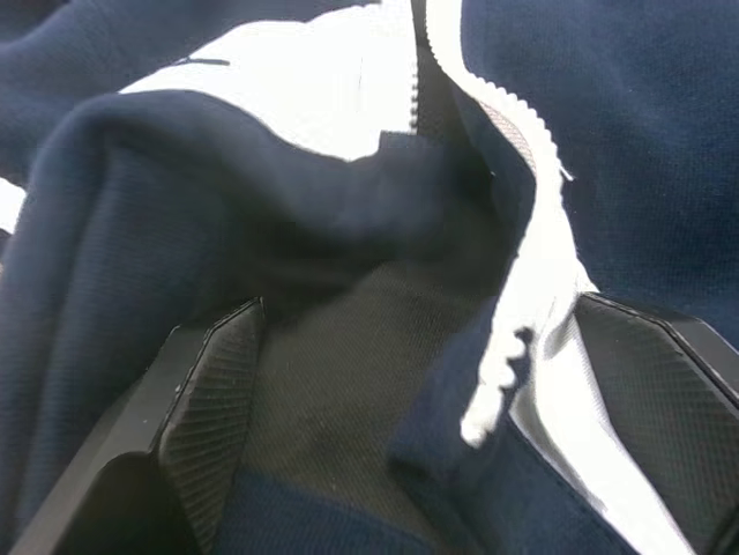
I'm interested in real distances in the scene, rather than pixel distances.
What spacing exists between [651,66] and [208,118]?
4.13 inches

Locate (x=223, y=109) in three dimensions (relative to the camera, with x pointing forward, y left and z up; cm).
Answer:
(8.0, 2.6, 3.0)

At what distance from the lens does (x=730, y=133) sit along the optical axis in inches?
3.91

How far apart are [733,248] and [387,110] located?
0.276 feet

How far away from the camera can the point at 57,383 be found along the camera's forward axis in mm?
67

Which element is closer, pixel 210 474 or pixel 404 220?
pixel 210 474

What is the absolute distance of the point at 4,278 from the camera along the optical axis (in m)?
0.066

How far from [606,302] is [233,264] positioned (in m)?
0.074

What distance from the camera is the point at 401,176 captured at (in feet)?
0.359

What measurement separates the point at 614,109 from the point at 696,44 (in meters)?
0.027

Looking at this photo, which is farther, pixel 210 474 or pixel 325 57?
pixel 325 57

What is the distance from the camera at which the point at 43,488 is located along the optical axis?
0.216 feet

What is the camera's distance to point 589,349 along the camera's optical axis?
94 millimetres

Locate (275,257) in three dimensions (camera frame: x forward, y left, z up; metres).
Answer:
(0.099, 0.020, 0.005)

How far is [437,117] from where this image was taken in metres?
0.113

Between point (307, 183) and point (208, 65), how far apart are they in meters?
0.031

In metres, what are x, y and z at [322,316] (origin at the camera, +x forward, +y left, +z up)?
(0.103, 0.010, -0.008)

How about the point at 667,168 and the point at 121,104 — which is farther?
the point at 667,168

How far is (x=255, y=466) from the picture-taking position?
84 millimetres

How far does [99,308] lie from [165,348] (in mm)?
12

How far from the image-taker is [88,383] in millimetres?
69
